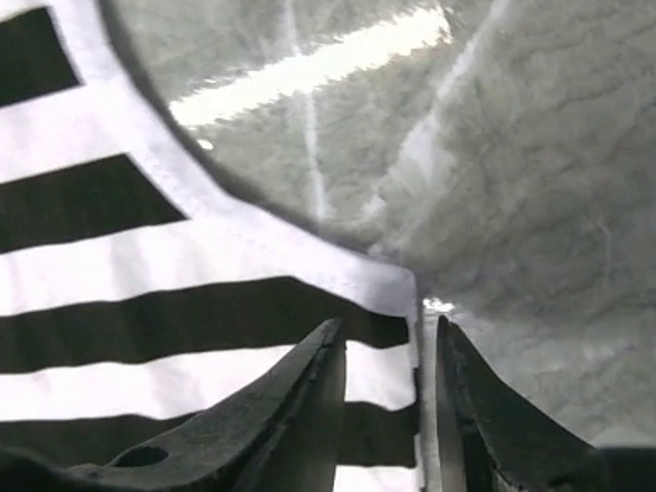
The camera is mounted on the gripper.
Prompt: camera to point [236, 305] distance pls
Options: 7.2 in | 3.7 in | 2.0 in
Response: 7.2 in

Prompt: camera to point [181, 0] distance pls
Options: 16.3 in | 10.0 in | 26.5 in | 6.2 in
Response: 6.2 in

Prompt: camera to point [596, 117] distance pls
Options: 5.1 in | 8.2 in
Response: 5.1 in

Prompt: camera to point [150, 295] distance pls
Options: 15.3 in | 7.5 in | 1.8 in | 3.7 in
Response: 7.5 in

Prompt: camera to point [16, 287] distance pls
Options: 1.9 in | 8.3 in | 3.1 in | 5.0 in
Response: 8.3 in

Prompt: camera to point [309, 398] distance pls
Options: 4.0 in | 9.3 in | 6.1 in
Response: 4.0 in

